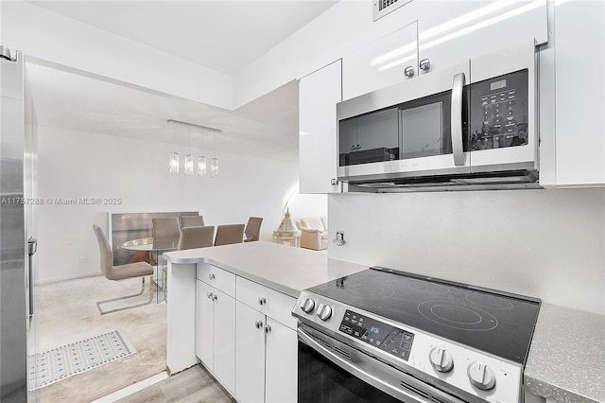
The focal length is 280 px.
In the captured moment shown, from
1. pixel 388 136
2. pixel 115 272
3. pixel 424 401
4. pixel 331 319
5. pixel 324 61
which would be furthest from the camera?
pixel 115 272

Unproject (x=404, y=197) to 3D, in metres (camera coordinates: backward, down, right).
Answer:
(-1.62, -0.02, 0.59)

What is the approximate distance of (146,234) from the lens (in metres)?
5.35

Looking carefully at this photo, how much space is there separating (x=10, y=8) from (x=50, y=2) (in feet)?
0.70

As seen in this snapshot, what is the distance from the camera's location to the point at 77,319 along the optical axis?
3109mm

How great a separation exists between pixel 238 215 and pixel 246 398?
5501mm

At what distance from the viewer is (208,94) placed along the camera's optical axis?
2568mm

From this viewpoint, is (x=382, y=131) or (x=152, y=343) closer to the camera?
(x=382, y=131)

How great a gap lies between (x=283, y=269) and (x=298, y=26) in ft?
5.59

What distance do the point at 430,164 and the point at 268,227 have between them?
677 centimetres

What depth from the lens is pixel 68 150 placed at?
4.63m

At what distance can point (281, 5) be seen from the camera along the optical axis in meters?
1.80

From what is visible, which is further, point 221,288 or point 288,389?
point 221,288

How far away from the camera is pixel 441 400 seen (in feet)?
2.56

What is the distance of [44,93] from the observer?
10.2 feet

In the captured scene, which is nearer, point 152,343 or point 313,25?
point 313,25

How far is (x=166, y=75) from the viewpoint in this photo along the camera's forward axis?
2.31 metres

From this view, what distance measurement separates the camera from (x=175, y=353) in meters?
2.09

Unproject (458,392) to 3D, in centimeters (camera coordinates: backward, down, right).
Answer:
(-74, 50, 41)

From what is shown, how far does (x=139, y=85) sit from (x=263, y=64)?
99 cm

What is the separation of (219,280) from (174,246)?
235 cm

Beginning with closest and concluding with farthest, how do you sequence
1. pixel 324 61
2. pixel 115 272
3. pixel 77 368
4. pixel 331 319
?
1. pixel 331 319
2. pixel 324 61
3. pixel 77 368
4. pixel 115 272

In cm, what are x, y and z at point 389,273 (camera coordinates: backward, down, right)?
(-158, 41, 50)
